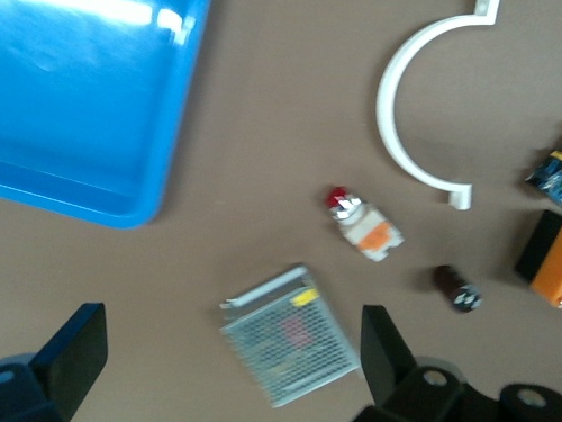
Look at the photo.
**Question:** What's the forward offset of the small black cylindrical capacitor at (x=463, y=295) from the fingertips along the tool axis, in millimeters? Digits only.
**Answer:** 247

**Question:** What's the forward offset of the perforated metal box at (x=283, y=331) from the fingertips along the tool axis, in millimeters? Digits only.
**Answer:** 259

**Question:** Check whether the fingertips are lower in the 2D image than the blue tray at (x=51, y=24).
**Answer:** yes

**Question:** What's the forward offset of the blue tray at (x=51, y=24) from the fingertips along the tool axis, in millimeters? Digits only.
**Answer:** 250

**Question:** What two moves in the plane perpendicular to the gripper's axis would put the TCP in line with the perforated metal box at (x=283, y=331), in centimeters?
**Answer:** right by 3.3, then down by 12.7

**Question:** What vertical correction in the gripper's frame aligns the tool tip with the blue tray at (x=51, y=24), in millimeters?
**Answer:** up by 170

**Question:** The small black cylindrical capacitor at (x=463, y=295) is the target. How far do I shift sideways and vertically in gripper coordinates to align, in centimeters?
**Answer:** right by 20.5, then down by 8.5

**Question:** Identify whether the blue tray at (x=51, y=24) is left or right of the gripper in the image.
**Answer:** left

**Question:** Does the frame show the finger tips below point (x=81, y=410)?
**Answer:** no

